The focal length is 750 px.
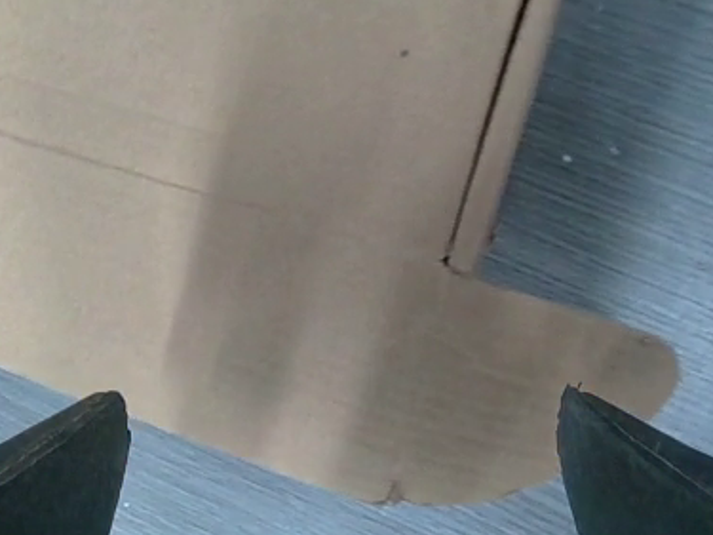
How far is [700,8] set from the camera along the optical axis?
0.185 m

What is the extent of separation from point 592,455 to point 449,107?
68 mm

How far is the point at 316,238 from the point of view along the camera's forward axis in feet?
0.504

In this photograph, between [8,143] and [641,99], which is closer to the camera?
[8,143]

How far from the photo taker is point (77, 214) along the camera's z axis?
0.166 meters

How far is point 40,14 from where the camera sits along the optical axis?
159 mm

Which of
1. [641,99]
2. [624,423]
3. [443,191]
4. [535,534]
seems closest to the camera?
[624,423]

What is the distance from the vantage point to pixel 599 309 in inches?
8.14

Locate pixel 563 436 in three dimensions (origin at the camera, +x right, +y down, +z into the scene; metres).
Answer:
(0.040, 0.033, 0.144)

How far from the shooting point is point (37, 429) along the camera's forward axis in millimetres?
118

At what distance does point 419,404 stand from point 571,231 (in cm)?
7.6

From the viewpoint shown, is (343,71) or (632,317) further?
(632,317)

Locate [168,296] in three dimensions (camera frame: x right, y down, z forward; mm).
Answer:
(-42, 6, 165)

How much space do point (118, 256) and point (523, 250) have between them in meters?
0.108

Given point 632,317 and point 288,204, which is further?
point 632,317

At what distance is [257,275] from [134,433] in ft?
0.407

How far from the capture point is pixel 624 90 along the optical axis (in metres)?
0.193

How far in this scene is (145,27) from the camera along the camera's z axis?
0.504 ft

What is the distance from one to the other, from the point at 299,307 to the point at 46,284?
6.2 centimetres

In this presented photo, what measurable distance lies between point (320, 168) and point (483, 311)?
0.142 feet

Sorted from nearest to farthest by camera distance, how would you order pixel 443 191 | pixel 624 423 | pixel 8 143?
pixel 624 423 < pixel 443 191 < pixel 8 143

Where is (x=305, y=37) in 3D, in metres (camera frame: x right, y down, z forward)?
(-0.010, -0.044, 0.146)

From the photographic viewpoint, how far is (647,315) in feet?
0.669
